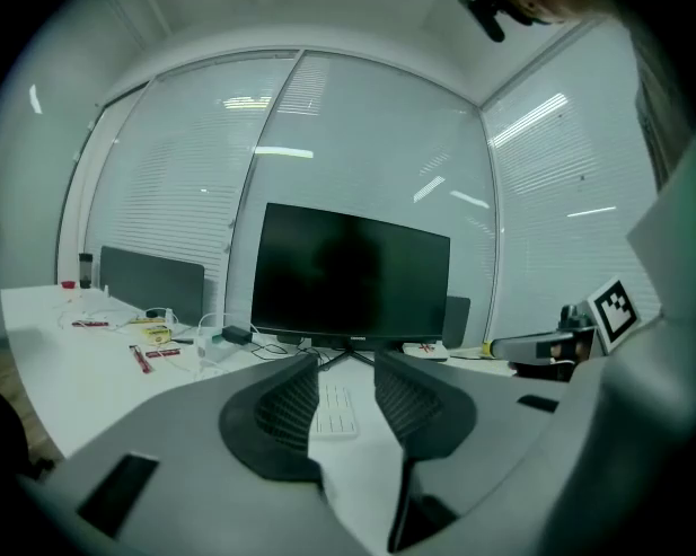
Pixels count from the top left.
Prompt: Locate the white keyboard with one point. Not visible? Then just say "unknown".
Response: 333,409

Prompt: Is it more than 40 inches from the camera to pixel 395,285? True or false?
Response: False.

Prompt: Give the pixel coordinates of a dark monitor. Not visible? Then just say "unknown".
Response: 354,275

